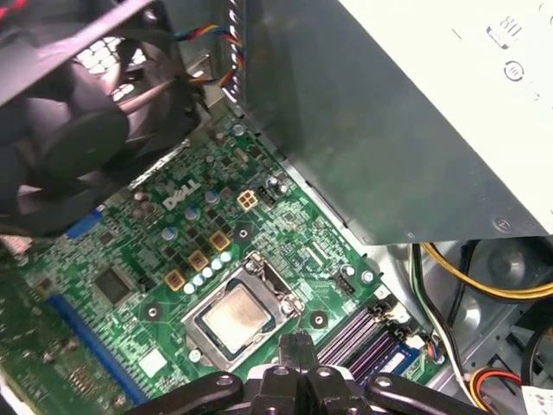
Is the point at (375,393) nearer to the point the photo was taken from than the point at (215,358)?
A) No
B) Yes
B

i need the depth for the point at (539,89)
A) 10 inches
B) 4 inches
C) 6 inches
B

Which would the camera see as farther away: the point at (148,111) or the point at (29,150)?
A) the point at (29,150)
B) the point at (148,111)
B

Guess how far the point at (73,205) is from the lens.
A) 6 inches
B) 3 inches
A

